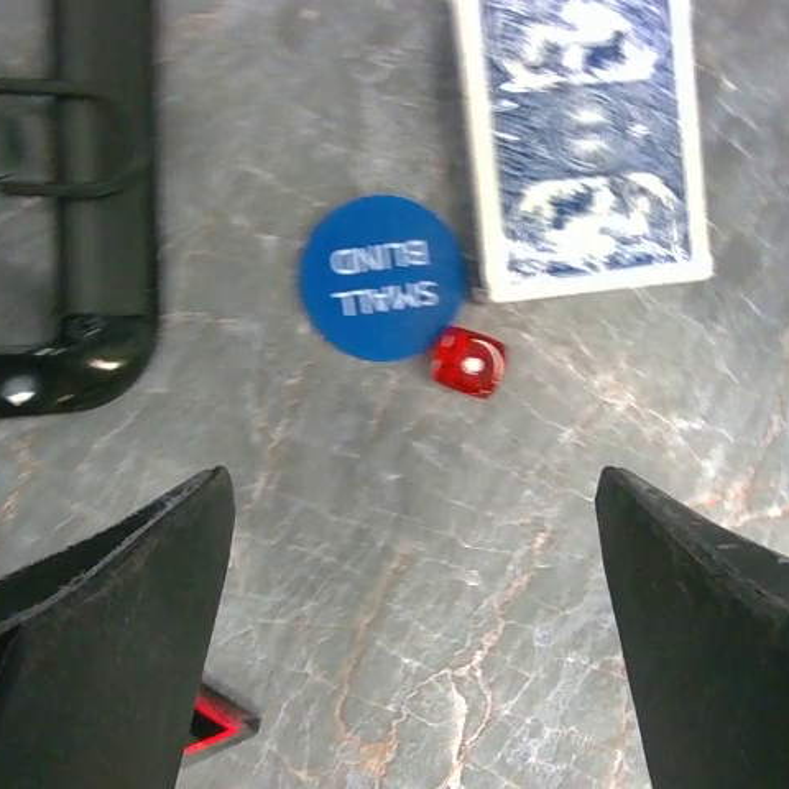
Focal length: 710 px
The picture puts the round blue button at (x=380, y=258) at a depth of 208 millimetres.
The round blue button at (x=380, y=258) is roughly 48 millimetres across.
The estimated width of the red die at (x=467, y=354) is 21 millimetres.
